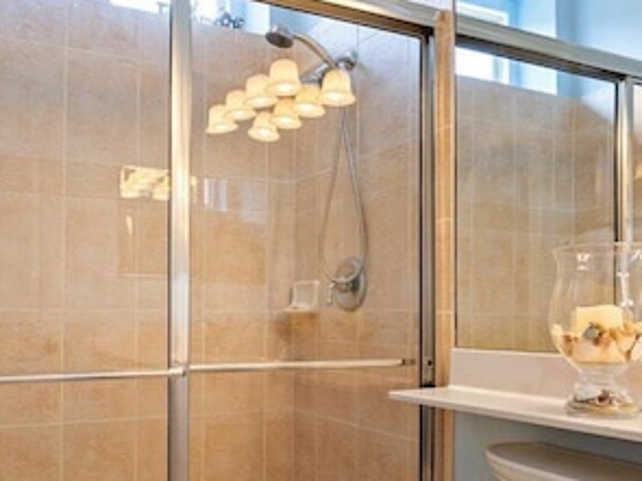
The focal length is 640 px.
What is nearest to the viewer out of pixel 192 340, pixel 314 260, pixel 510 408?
pixel 510 408

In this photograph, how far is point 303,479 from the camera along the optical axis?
194 centimetres

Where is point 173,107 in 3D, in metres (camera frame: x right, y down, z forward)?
(-0.38, -0.32, 1.60)

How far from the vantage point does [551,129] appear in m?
1.68

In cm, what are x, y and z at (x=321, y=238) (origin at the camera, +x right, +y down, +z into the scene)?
(-1, 0, 193)

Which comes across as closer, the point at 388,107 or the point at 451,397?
the point at 451,397

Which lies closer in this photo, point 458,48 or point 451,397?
point 451,397

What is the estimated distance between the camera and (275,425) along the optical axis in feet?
6.20

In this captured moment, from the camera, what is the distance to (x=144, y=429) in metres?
1.67

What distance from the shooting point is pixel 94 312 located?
5.51 ft

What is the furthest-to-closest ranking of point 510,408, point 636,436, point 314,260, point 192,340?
point 314,260
point 192,340
point 510,408
point 636,436

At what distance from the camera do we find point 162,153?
168 cm

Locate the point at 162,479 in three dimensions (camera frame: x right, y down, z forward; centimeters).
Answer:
(-42, 64, 159)

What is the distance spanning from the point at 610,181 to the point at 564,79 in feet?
0.91

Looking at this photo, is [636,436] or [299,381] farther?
[299,381]

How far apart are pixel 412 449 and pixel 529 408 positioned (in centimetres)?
56

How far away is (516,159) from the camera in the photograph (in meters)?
1.75

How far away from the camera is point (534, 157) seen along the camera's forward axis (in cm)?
171

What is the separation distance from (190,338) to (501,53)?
108cm

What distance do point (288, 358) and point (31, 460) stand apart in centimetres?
81

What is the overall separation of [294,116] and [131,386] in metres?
0.91

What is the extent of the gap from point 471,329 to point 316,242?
0.50 m

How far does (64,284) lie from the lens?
1.71 meters
